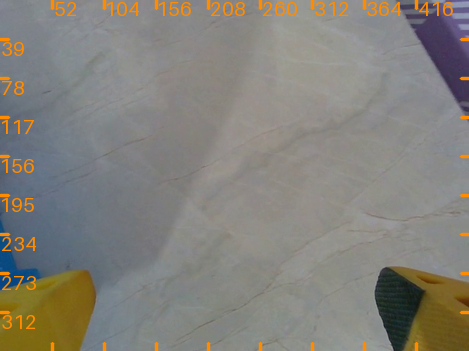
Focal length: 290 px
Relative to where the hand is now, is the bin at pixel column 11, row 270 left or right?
left
